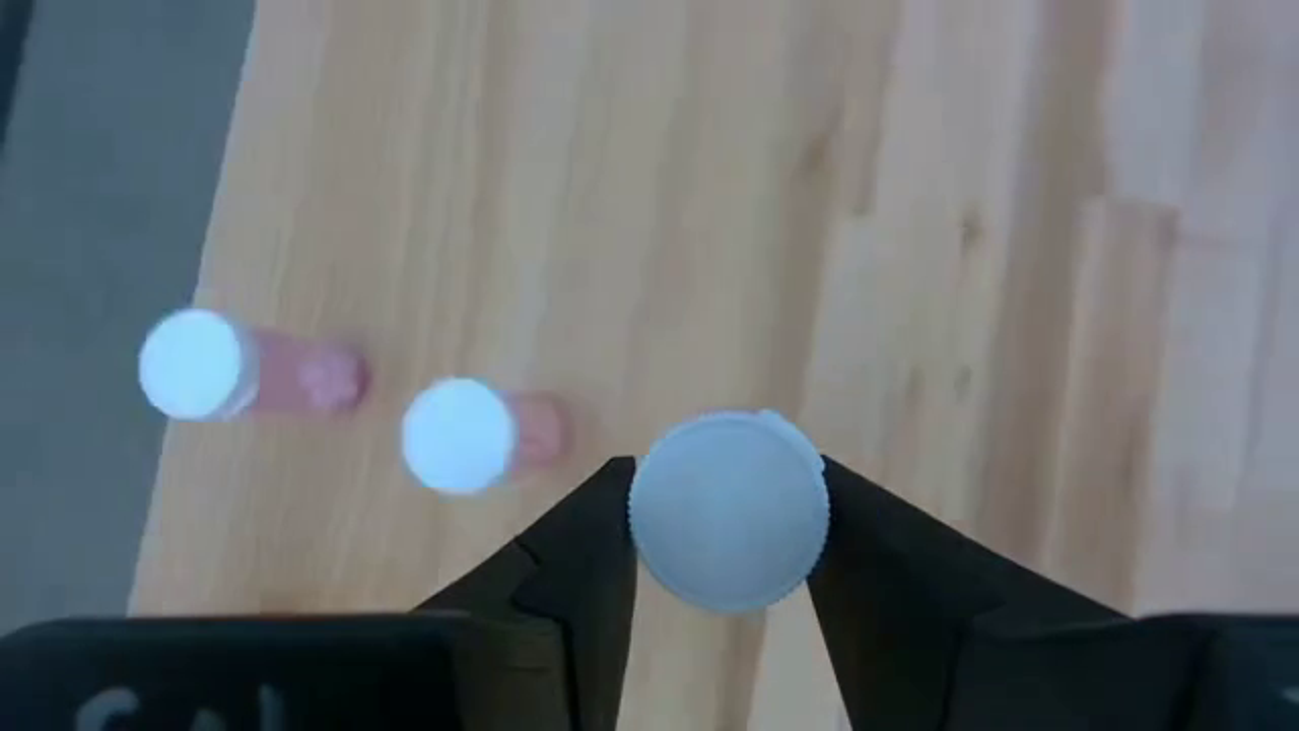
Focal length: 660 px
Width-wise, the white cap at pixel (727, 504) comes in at 26 mm.
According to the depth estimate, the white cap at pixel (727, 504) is 85 mm from the camera.
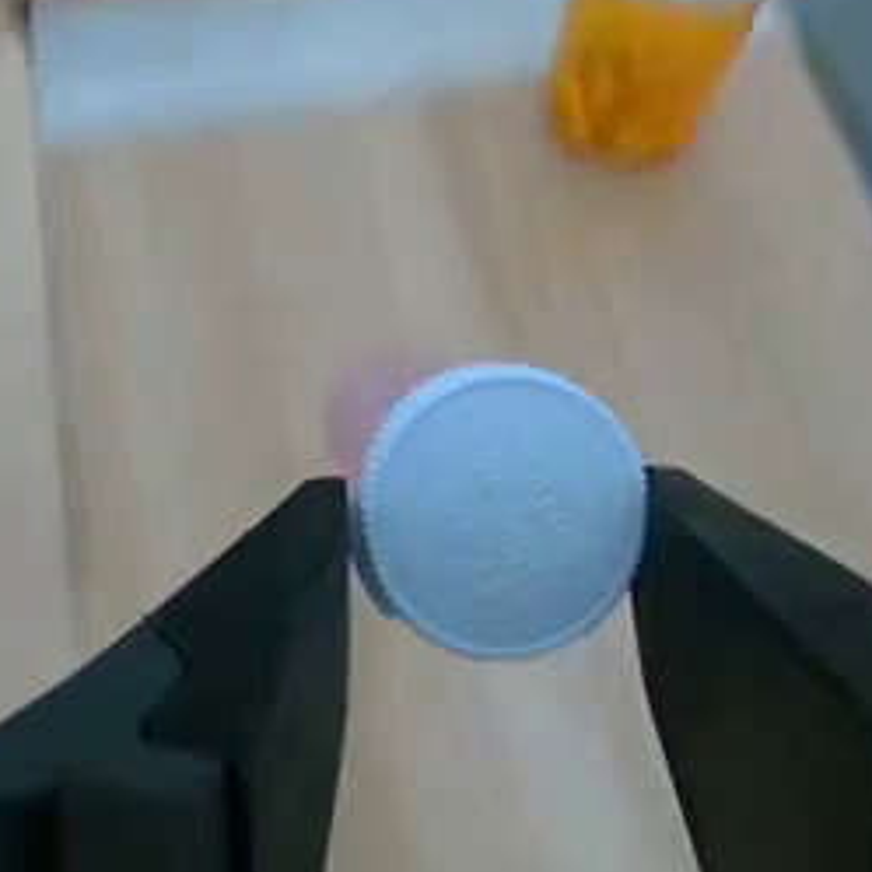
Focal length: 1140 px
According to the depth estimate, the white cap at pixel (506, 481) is 96 mm from the camera.
